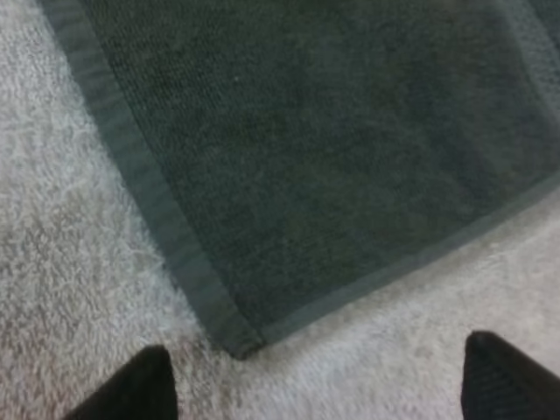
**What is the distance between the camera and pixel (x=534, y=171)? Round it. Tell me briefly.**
The camera is 0.27 metres from pixel (x=534, y=171).

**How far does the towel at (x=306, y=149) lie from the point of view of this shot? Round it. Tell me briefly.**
It's 0.23 metres away.

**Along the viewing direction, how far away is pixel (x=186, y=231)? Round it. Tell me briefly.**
Its depth is about 0.21 metres.

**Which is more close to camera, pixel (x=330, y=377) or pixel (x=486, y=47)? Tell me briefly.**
Pixel (x=330, y=377) is the nearer one.

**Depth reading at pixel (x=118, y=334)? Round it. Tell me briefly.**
I'd estimate 0.20 metres.

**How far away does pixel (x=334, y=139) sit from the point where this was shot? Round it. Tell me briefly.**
0.24 metres from the camera.

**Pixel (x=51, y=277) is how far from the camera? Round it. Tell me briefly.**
Maybe 0.20 metres.

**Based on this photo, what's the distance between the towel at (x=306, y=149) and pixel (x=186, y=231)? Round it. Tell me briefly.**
I get 0.06 metres.

